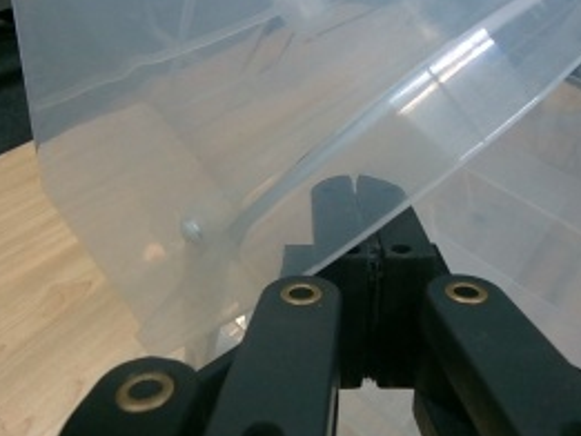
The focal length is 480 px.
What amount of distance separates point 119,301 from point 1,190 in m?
0.17

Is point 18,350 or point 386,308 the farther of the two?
point 18,350

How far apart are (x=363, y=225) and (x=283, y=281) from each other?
0.02 metres

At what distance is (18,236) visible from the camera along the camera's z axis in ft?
1.28

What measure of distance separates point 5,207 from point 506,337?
17.15 inches

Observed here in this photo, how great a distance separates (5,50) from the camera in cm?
182.8

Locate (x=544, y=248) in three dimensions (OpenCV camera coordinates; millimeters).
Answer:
(205, 24, 377)

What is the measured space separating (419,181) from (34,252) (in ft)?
1.18

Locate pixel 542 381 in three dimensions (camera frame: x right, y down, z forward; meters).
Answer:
(0.030, 0.020, 0.056)

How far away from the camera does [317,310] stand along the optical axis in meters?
0.07

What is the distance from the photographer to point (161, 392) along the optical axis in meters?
0.06

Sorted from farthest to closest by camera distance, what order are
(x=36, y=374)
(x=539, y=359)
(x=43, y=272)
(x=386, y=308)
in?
(x=43, y=272) > (x=36, y=374) > (x=386, y=308) > (x=539, y=359)

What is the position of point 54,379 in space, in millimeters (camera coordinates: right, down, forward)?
(-148, 102, 311)

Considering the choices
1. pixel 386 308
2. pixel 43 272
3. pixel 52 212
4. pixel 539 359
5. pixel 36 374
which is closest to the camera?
pixel 539 359

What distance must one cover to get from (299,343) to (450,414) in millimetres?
30

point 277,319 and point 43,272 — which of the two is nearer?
point 277,319

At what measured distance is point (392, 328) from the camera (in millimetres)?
89

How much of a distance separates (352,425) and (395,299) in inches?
9.07

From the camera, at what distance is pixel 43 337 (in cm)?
33.1

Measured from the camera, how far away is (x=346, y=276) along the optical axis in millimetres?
90

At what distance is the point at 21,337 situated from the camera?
33.0cm

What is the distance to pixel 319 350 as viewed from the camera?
6.5 centimetres

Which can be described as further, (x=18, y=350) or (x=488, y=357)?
(x=18, y=350)
